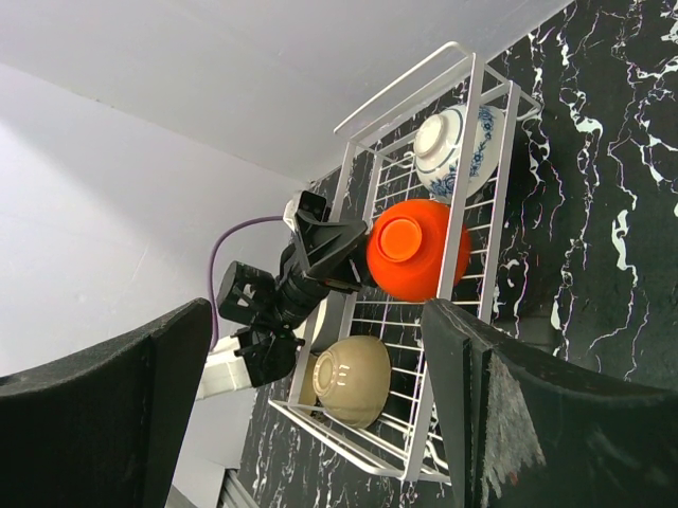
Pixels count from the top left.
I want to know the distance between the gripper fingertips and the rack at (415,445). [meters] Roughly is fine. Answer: roughly 0.23 meters
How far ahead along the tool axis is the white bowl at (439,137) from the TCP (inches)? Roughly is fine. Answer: roughly 11 inches
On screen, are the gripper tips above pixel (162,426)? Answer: yes
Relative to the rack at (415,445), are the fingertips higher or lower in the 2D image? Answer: higher
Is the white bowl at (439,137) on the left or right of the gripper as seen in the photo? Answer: right
